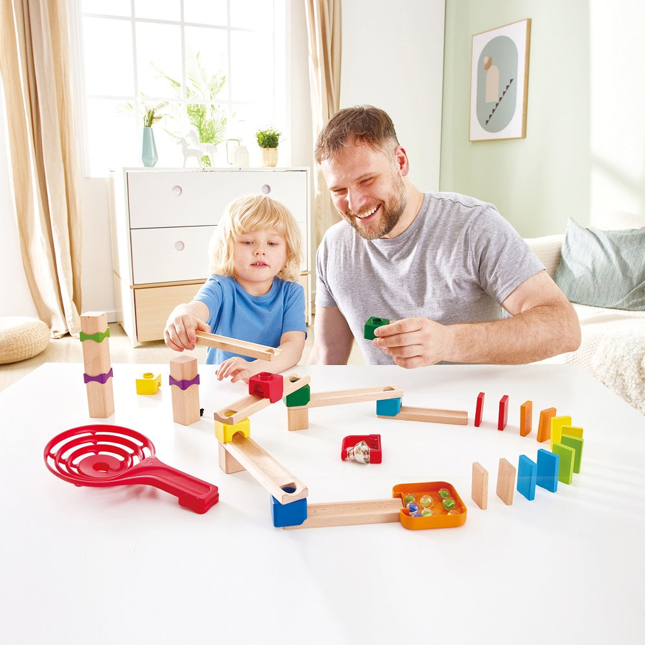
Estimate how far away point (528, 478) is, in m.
0.755
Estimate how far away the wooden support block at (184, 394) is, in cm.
98.1
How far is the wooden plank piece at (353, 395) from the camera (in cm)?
99.7
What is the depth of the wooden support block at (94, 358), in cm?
97.4
